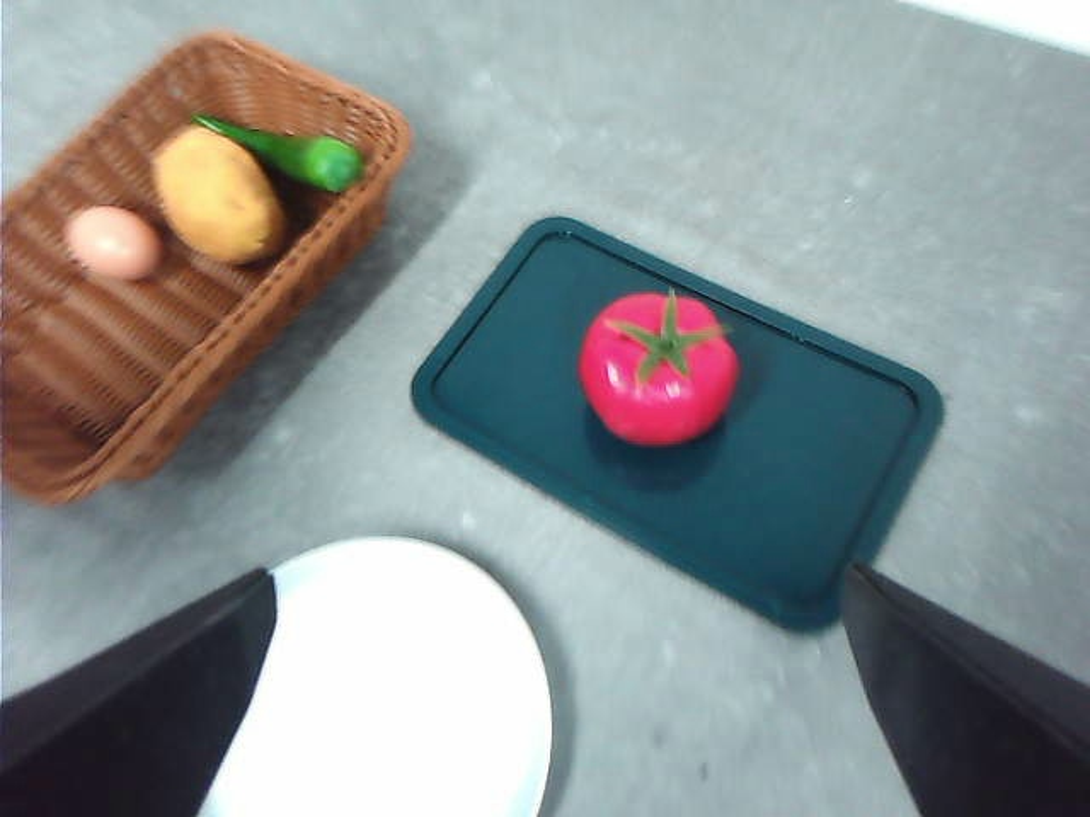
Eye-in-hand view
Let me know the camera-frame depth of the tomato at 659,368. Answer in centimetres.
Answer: Roughly 36.9 cm.
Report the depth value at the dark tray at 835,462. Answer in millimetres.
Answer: Roughly 409 mm.
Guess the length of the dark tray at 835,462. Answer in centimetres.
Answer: Roughly 26.6 cm.
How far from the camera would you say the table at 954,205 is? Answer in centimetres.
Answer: Roughly 47.6 cm.
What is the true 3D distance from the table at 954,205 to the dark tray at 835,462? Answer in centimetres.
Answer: Roughly 19.4 cm.
